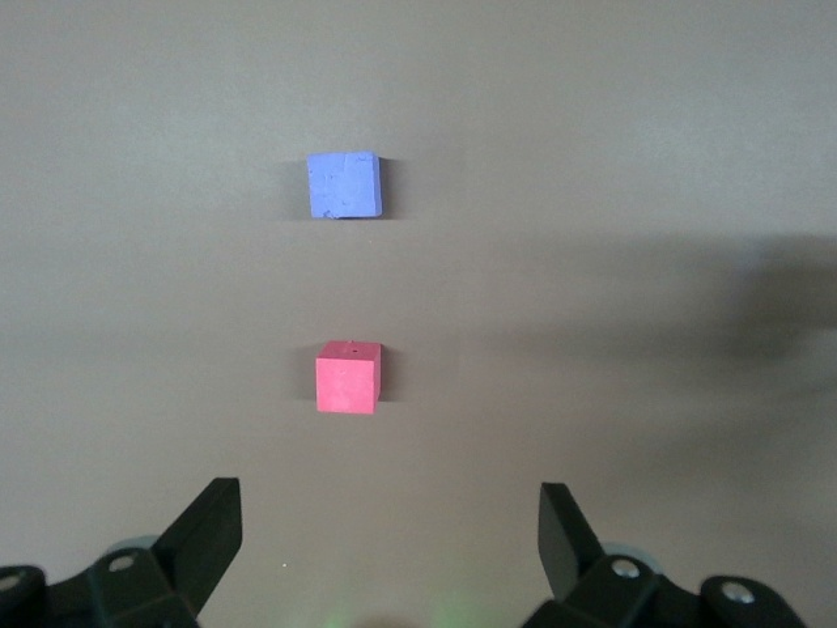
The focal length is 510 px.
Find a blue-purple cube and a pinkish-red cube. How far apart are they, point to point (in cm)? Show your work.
Blue-purple cube: at (344, 179), depth ≈ 47.5 cm
Pinkish-red cube: at (347, 363), depth ≈ 51.8 cm
Difference across the image ≈ 17.5 cm
Depth difference = 51.8 − 47.5 = 4.3 cm
Distance = √(difference across the image² + depth difference²) = √(17.5² + 4.3²) = 18.0 cm
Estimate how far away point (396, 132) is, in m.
0.52
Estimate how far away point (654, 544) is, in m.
0.62
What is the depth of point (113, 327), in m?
0.58
